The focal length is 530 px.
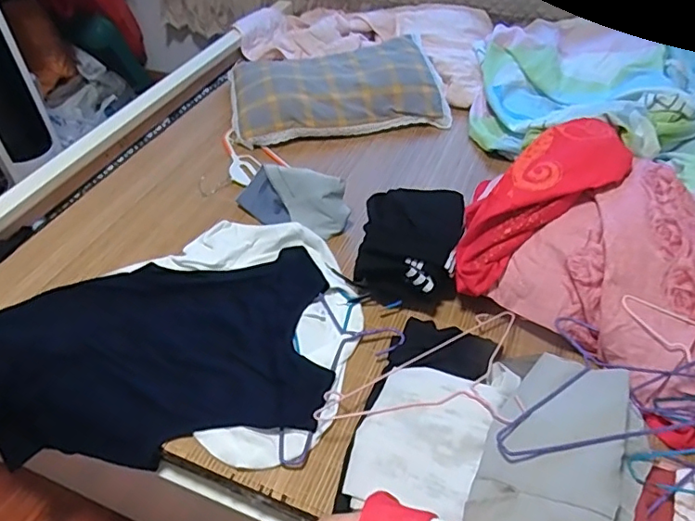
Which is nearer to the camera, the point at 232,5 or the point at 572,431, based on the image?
the point at 572,431

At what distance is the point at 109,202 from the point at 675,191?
3.524 ft

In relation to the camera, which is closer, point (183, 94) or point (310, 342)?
point (310, 342)

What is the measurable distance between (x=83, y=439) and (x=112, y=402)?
0.236 feet

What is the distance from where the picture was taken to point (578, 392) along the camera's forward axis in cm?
68.7

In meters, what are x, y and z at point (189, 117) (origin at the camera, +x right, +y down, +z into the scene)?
(-0.401, -0.364, 1.348)

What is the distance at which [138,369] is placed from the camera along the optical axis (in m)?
0.835

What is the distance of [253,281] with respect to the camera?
0.951 metres

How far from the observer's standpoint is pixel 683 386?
77.4 cm

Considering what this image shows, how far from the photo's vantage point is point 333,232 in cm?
104.1

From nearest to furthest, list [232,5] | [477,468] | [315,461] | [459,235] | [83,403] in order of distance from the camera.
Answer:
[477,468], [315,461], [83,403], [459,235], [232,5]

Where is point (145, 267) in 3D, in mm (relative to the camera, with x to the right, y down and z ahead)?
(-365, 13, 959)

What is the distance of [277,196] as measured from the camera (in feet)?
3.469

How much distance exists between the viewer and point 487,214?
91.0 cm

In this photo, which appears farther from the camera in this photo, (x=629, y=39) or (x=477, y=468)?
(x=629, y=39)

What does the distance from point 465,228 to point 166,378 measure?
1.832 feet

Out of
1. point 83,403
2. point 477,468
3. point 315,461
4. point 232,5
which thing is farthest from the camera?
point 232,5

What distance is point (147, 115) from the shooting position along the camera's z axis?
1274 mm

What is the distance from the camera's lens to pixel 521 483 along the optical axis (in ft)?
1.971

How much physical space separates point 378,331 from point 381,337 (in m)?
0.027

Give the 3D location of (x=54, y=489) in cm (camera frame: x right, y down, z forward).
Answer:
(-60.9, 47.7, 110.3)

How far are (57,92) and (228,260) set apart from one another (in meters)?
1.481

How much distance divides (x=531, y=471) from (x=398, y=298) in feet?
1.219
